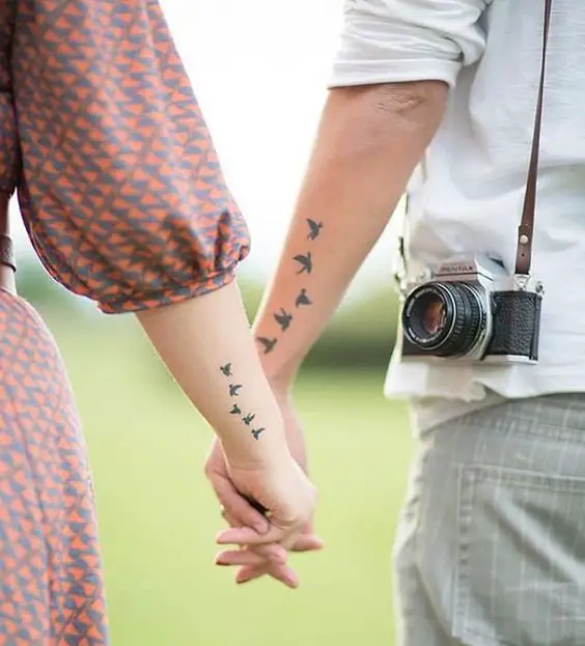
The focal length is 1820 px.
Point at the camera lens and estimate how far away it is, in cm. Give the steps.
Location: (444, 317)
Opposite edges: (402, 318), (485, 316)
Size in the image = √((485 - 402)² + (318 - 316)²) = 83 px
Real size ≈ 6.7 cm
Distance = focal length · real size / size in the image = 1820 · 6.7 / 83 = 146.9 cm
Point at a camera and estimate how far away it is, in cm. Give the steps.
Location: (472, 313)
Opposite edges: (401, 313), (539, 314)
Size in the image = √((539 - 401)² + (314 - 313)²) = 138 px
Real size ≈ 11.2 cm
Distance = focal length · real size / size in the image = 1820 · 11.2 / 138 = 147.7 cm
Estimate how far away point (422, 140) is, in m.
1.515
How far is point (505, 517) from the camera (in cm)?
145.5
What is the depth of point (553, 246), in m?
1.456
